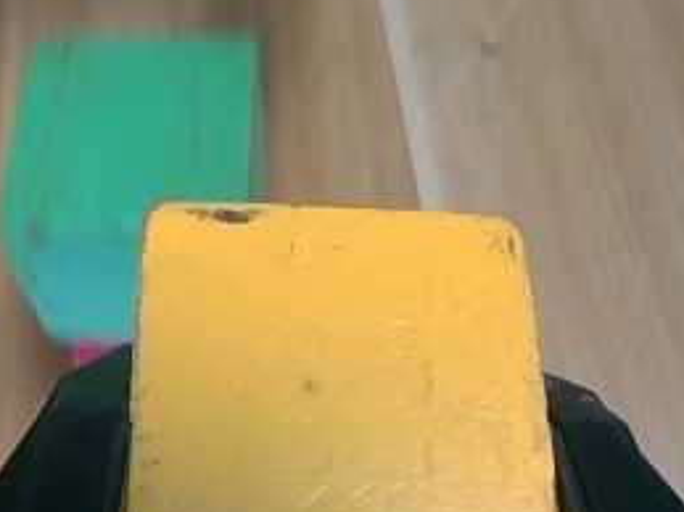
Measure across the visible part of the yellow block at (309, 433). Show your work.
True size ≈ 3.7 cm
Opposite edges: (130, 427), (550, 442)
Size in the image = √((550 - 130)² + (442 - 427)²) = 420 px
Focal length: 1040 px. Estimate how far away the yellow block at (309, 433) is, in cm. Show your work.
Distance from the camera = focal length × true size / size in the image = 1040 × 3.7 / 420 = 9.2 cm
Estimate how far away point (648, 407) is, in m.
0.221
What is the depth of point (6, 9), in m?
0.289
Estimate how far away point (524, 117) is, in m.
0.260
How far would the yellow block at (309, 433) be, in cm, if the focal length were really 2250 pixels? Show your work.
Distance from the camera = focal length × true size / size in the image = 2250 × 3.7 / 420 = 19.8 cm
